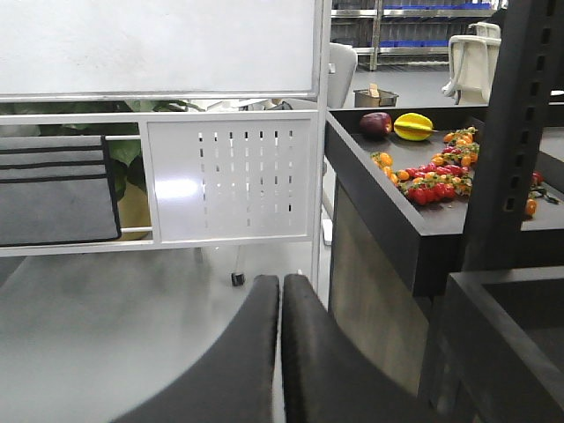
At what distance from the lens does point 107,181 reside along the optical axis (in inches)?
44.32

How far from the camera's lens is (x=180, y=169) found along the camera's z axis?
114.7 cm

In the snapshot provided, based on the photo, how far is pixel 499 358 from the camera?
0.403m

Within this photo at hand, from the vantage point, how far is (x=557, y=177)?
35.12 inches

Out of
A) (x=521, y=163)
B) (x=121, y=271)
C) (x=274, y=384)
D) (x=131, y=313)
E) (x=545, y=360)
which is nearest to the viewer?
(x=274, y=384)

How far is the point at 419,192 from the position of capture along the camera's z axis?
0.820 metres

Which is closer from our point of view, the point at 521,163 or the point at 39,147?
the point at 521,163

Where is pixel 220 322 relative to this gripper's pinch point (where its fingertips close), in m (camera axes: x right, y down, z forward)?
(-0.214, 0.410, 1.431)

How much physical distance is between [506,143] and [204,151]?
2.631 ft

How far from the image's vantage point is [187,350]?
1424 mm

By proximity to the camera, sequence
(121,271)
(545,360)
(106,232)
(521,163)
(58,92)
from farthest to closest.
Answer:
(121,271) > (106,232) > (58,92) > (521,163) > (545,360)

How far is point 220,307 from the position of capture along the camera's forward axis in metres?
1.625

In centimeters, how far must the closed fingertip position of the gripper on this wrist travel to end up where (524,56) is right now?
42.3

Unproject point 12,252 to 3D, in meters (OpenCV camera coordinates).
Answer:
(-0.721, 0.146, 1.180)

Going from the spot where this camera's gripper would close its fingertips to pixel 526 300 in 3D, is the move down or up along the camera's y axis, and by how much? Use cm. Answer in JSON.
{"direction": "down", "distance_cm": 8.5}

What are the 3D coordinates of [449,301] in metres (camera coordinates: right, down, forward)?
(0.190, 0.117, 0.495)

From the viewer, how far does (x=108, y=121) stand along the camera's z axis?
105.8 cm

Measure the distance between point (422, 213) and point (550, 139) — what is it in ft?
2.000

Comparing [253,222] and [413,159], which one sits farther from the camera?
[253,222]

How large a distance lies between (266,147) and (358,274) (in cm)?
40.1

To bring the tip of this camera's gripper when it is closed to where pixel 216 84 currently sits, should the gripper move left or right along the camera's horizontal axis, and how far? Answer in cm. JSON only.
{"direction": "left", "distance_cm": 15.8}

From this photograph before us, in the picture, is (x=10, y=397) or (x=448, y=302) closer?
(x=448, y=302)

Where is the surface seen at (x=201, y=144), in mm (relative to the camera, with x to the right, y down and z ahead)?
(-206, -138, 1124)

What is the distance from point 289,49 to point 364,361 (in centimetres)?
105.0

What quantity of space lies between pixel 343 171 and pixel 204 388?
3.040ft

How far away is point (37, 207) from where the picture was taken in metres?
1.137

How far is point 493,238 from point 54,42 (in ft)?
3.228
